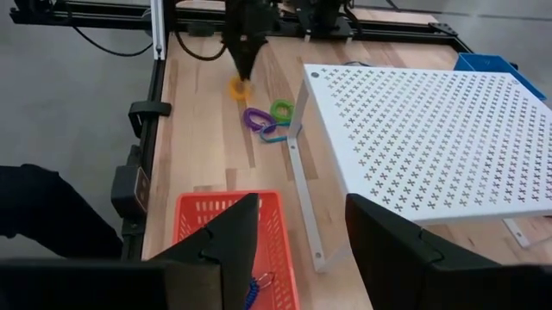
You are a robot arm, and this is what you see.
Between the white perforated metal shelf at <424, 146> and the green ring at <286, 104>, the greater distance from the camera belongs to the green ring.
